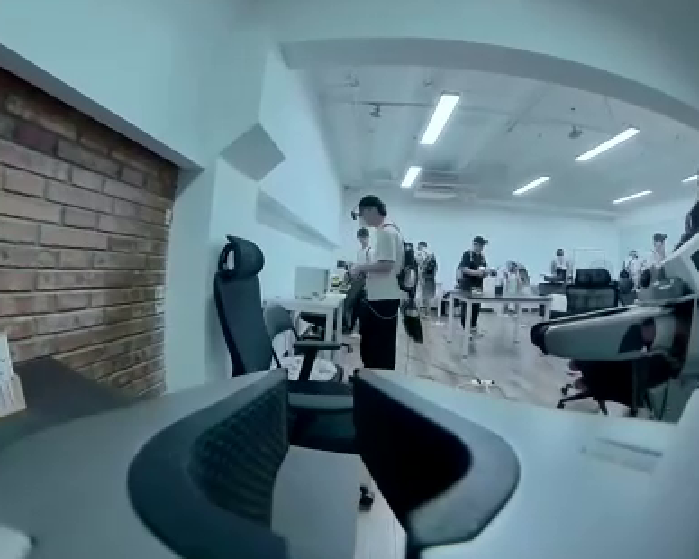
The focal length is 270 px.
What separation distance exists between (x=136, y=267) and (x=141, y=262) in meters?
0.032

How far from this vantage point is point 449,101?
2.320 metres

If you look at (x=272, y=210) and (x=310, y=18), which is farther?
(x=272, y=210)

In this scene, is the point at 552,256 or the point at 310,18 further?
the point at 552,256

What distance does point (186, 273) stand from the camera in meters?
0.947

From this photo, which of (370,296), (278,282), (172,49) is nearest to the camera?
(172,49)

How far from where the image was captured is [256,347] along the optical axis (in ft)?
3.490

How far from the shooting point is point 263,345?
3.797 ft

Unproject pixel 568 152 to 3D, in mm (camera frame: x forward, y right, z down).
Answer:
(3389, 3460, -1849)

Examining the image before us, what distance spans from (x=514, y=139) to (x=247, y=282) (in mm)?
4044

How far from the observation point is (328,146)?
11.362ft

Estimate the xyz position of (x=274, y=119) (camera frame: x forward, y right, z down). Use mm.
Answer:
(1060, -327, -711)

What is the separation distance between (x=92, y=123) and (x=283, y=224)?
6.477 feet

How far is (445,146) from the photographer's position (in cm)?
368.9

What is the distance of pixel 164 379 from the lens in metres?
0.972

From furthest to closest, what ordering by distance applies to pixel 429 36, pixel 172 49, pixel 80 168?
1. pixel 429 36
2. pixel 172 49
3. pixel 80 168

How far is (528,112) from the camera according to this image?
8.710ft

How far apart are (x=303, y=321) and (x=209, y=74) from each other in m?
2.831

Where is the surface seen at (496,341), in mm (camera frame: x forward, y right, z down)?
(3706, 2091, 915)

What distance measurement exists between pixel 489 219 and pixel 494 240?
0.378m

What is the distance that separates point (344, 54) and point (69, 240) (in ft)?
4.522

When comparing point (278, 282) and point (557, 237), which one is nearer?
point (278, 282)

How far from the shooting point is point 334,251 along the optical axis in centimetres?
476.1
